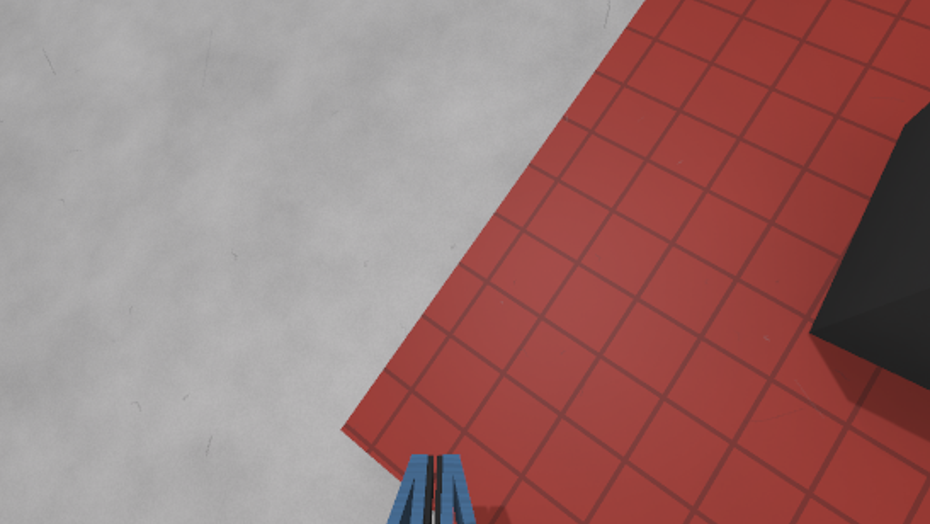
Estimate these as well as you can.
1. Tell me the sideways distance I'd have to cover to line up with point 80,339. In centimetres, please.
left 14.3
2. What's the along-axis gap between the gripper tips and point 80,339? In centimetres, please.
9.6
